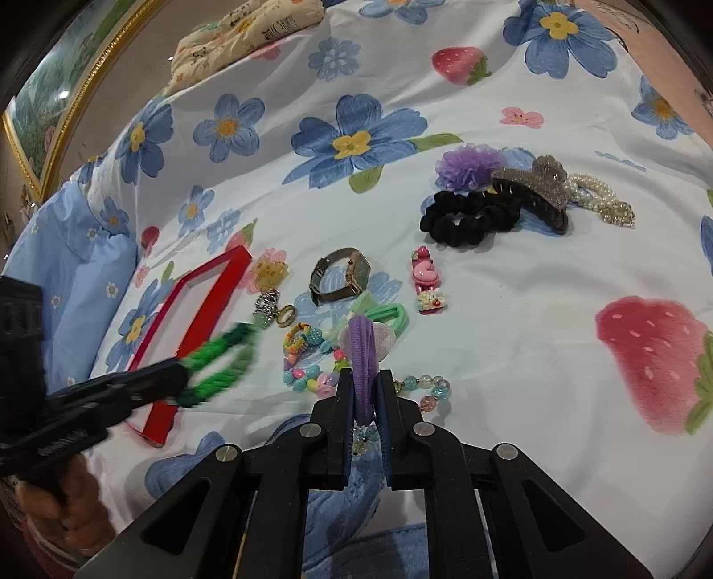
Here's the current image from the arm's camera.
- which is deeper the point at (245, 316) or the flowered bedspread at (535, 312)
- the point at (245, 316)
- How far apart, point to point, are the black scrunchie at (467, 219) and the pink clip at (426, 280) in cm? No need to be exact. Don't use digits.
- six centimetres
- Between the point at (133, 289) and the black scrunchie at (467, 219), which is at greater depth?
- the point at (133, 289)
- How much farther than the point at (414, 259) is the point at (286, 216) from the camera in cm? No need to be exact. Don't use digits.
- seventeen centimetres
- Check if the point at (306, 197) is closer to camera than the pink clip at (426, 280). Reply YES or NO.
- NO
